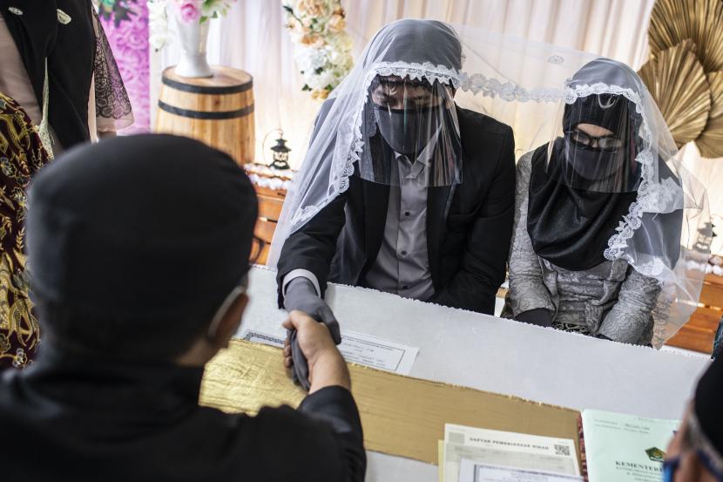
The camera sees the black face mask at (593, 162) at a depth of 211.8 centimetres.
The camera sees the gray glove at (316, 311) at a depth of 186.0 centimetres.
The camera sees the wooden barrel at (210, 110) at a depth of 310.0 centimetres.
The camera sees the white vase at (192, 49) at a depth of 311.7 centimetres.
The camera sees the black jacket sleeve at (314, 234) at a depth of 215.0 centimetres.
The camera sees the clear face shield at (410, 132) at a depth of 211.1 centimetres.
